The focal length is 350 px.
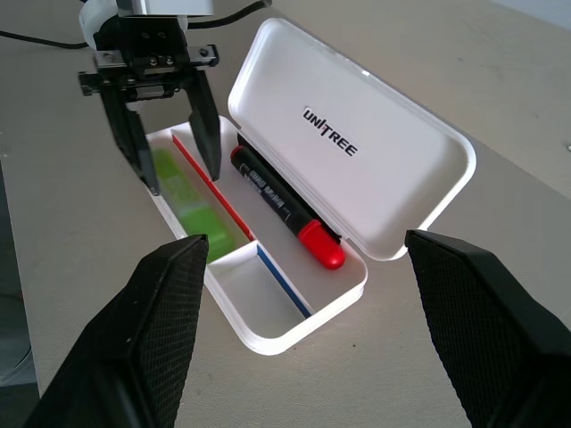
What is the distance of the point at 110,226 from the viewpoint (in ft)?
1.005

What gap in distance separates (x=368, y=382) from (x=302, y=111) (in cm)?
20.7

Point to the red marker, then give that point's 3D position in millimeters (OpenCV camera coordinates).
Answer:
[285, 209], at (5, -3, 301)

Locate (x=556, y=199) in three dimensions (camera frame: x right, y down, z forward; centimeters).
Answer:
(30.8, -1.6, 38.7)

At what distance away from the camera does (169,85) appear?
249mm

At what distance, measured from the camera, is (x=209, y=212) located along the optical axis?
0.286m

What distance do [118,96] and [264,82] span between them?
12.8 centimetres

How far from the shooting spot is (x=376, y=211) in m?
0.248

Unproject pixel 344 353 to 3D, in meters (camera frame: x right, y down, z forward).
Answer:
(0.046, 0.100, 0.250)

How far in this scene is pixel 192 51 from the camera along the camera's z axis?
0.790ft

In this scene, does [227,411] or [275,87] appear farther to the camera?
[275,87]

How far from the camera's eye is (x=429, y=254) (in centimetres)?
8.9

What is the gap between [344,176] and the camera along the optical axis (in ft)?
0.859

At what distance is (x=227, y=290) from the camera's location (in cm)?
26.8

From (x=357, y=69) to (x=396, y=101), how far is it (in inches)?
1.54

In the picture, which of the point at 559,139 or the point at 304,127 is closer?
the point at 304,127

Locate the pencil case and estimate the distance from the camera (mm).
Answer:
[375, 170], 244 mm

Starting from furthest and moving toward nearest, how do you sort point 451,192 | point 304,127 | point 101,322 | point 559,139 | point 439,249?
1. point 559,139
2. point 304,127
3. point 451,192
4. point 439,249
5. point 101,322

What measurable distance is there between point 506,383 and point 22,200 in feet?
1.260
